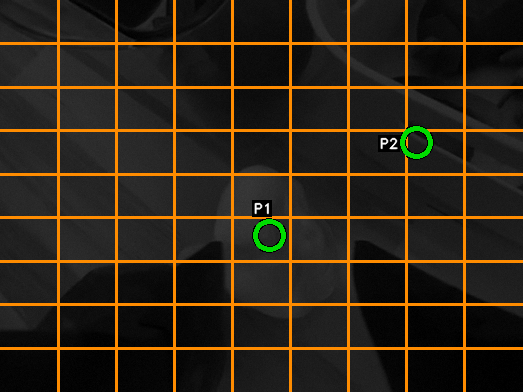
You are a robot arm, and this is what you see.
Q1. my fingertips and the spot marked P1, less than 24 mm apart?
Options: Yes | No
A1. Yes

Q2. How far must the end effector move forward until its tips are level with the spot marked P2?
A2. 19 mm

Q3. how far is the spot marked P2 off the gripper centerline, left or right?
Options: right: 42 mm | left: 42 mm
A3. right: 42 mm

